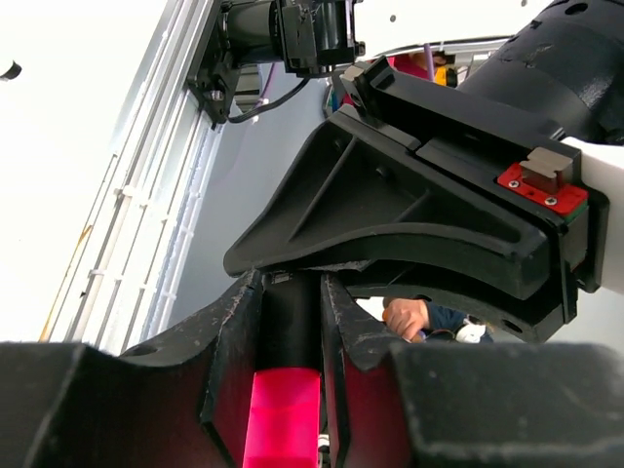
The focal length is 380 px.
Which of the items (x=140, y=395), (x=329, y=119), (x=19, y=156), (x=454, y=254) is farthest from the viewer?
(x=19, y=156)

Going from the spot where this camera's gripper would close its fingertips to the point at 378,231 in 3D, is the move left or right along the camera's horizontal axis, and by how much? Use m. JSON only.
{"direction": "right", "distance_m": 0.029}

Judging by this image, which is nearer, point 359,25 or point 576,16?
point 576,16

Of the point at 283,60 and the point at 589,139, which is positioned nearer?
the point at 589,139

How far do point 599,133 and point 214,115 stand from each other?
361mm

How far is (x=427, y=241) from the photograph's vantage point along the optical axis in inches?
4.35

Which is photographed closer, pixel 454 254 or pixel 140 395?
pixel 140 395

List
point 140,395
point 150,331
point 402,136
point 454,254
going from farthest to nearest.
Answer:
point 150,331
point 402,136
point 454,254
point 140,395

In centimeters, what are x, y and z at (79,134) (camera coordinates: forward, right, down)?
(25.6, -15.2, -7.0)

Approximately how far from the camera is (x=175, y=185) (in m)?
0.36

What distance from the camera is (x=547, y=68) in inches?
4.73

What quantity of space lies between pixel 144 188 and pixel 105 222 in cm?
5.2

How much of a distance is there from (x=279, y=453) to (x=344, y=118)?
123 millimetres

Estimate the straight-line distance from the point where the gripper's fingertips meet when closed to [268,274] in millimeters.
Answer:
9

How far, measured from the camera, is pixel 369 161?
14.1cm

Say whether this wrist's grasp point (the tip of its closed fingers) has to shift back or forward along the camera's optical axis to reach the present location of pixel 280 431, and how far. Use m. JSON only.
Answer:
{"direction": "back", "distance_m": 0.023}

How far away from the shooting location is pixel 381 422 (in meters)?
0.05

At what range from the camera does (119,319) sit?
0.30 meters

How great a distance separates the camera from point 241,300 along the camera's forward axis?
0.11 metres

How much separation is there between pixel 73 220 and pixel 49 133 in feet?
0.19

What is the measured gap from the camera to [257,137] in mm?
535

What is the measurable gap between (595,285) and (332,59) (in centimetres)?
32.7

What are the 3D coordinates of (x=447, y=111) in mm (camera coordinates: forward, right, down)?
(114, 43, -38)

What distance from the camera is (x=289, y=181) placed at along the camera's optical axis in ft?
0.55

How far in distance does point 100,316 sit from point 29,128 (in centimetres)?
13.9

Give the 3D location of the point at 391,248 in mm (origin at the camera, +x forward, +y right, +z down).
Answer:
(124, 28, 3)

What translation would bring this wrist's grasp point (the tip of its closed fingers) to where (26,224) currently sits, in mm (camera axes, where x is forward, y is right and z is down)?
(76, -160, -24)
